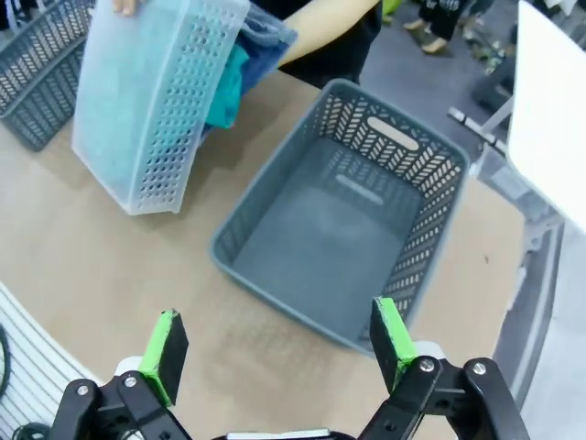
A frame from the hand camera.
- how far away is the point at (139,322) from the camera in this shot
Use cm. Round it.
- ~41 centimeters
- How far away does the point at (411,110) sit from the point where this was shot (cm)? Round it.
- ~175 centimeters
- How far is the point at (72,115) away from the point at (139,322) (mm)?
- ~407 millimeters
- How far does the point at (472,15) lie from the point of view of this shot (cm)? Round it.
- ~205 centimeters
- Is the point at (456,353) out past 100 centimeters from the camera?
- Nope
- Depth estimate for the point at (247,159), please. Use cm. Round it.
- ~51 centimeters
